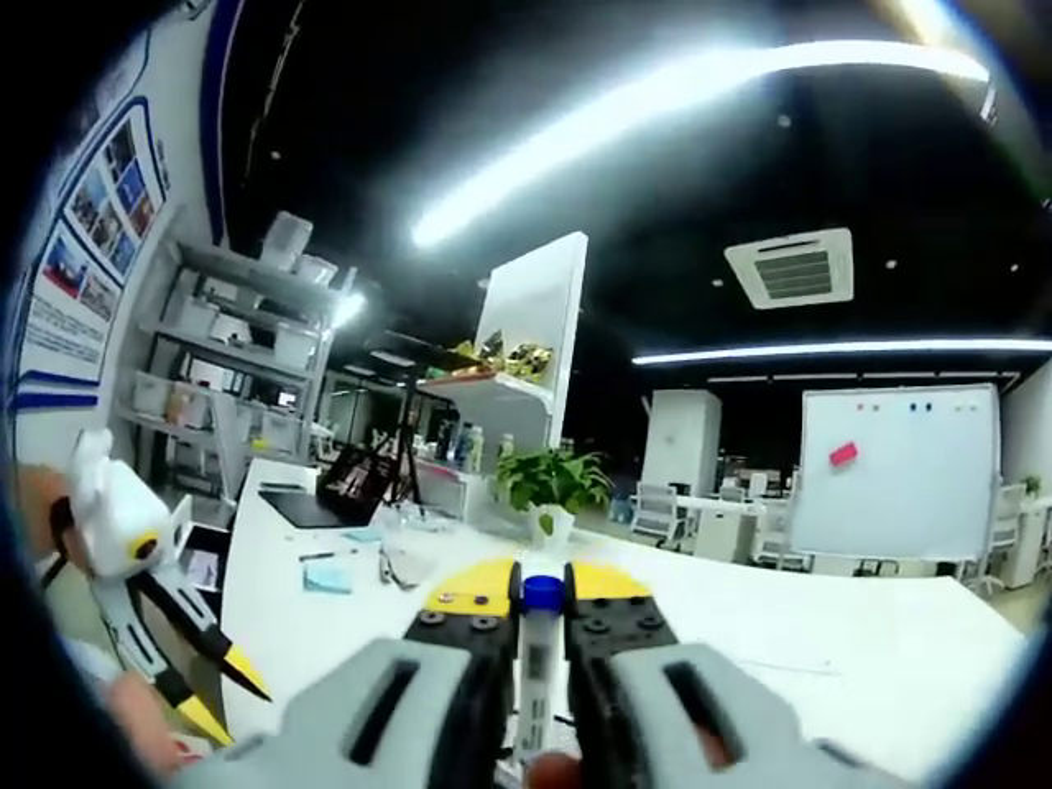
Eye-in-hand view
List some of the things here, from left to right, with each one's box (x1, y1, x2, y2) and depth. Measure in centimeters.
clear plastic storage bin: [260, 212, 312, 271], 178.8 cm
clear plastic storage bin: [275, 322, 317, 370], 185.8 cm
blue sticky note: [302, 561, 352, 595], 41.8 cm
blue sticky note: [342, 524, 381, 542], 74.2 cm
plastic bottle: [465, 426, 485, 473], 127.6 cm
green potted plant: [496, 449, 611, 547], 95.8 cm
white office chair: [630, 483, 687, 551], 317.9 cm
white office chair: [751, 500, 812, 572], 248.6 cm

